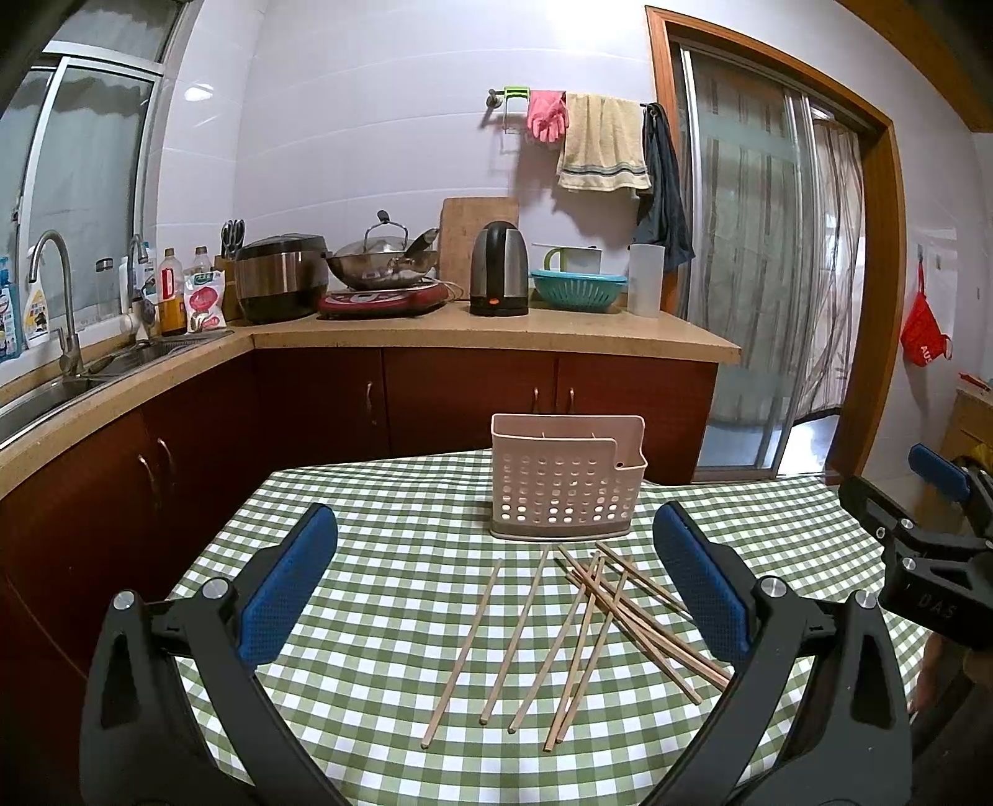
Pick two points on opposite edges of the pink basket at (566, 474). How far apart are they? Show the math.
True size ≈ 15.5 cm
Edge pixels: (567, 538), (569, 415)
Apparent size = √((569 − 567)² + (538 − 415)²) = 123 px
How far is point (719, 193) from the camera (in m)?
1.29
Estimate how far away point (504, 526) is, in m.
0.46
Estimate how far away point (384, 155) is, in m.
1.12
